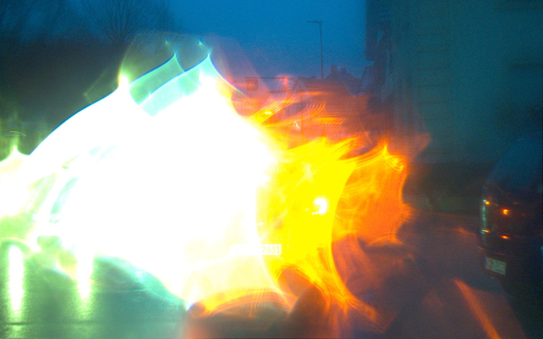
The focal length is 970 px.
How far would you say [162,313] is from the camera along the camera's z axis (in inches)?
361

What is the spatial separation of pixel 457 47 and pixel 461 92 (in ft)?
3.21

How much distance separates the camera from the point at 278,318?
946 centimetres

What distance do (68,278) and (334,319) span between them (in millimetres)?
8849

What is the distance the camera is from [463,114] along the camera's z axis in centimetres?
2137

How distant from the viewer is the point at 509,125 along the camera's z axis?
69.9 feet

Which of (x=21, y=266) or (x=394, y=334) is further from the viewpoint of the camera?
(x=21, y=266)

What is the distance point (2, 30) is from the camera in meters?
31.2

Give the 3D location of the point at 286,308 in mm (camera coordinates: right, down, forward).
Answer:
(164, 1402, 9619)

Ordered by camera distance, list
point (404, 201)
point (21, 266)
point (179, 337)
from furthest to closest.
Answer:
point (404, 201), point (21, 266), point (179, 337)

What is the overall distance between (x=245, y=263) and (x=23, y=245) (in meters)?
8.48

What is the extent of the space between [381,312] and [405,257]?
429 centimetres

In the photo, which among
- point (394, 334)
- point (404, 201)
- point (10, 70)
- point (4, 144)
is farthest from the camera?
point (4, 144)

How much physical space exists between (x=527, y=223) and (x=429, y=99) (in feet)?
45.6

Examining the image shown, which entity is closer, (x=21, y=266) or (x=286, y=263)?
(x=286, y=263)

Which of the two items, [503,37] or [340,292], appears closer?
[340,292]

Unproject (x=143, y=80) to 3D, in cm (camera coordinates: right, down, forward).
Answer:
(-687, -464, 5286)

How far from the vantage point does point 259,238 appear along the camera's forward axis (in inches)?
378

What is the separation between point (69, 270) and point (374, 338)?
33.3 ft

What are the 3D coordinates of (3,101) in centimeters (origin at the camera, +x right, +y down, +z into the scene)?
(-1037, -250, 3770)

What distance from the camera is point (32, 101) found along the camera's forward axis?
32.2m

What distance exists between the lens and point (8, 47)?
33.2 metres

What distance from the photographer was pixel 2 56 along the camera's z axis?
109 ft
